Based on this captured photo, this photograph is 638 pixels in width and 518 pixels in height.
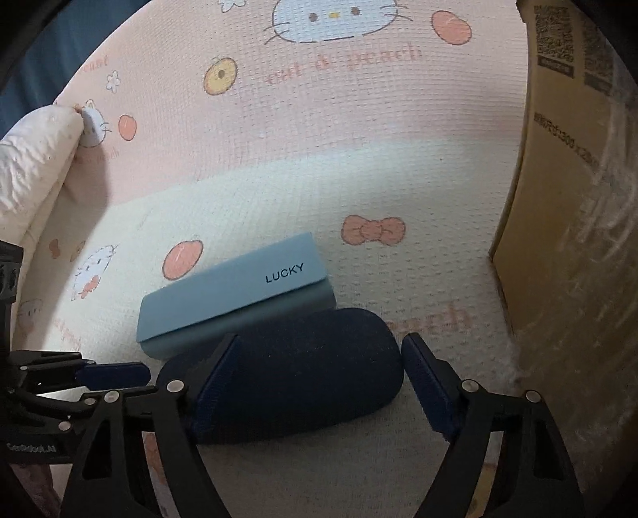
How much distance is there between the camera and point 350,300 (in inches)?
6.59

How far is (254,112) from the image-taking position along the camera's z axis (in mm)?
278

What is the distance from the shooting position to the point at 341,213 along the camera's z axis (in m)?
0.22

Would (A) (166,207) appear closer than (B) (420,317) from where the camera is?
No

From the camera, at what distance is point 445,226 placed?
0.18m

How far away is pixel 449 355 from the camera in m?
0.13

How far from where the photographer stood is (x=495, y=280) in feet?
0.47

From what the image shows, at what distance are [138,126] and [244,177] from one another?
285mm

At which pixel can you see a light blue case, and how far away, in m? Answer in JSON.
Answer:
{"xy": [235, 290], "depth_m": 0.137}

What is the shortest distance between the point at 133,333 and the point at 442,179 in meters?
0.34

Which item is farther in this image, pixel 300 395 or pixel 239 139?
pixel 239 139

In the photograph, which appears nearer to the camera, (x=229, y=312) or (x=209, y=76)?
(x=229, y=312)

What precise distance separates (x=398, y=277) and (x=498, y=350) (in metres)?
0.09

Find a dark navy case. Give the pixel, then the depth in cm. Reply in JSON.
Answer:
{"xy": [303, 378], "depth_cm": 11.1}

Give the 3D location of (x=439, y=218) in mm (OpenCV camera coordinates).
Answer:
(105, -43, 192)

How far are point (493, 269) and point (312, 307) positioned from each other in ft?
0.45

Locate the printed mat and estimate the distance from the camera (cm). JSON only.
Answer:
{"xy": [319, 132], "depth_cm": 27.6}

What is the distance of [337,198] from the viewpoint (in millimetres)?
232

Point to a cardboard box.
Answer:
(558, 238)

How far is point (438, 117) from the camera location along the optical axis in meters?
0.25

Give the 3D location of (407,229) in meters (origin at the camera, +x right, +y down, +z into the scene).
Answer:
(0.074, -0.032, 0.195)
